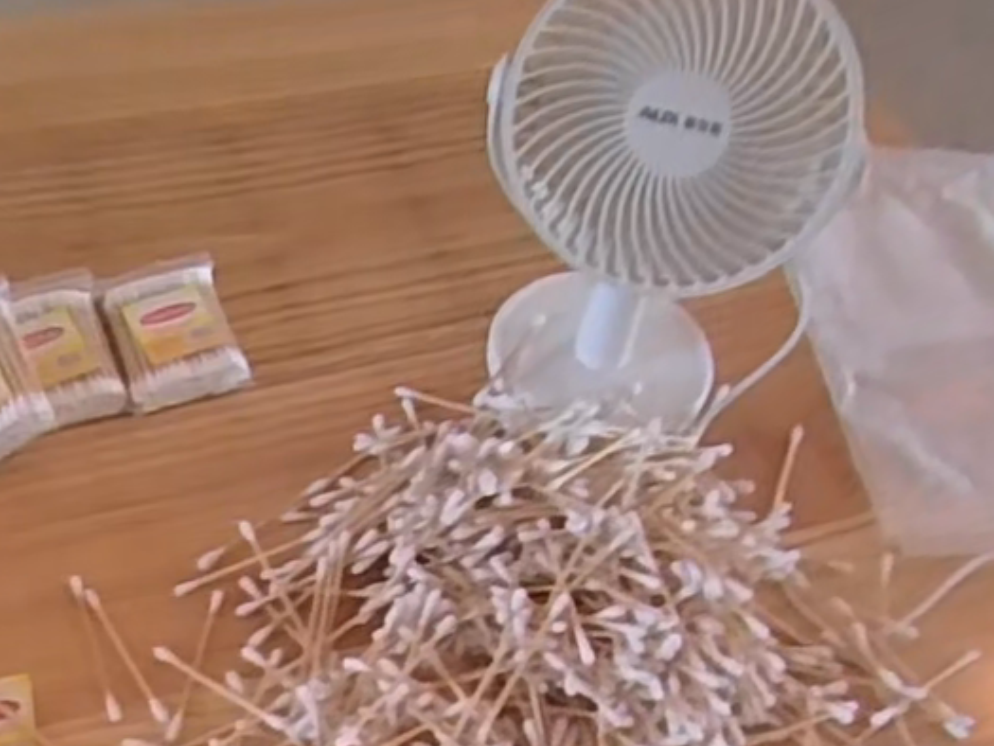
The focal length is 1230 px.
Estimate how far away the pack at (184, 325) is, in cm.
62.2
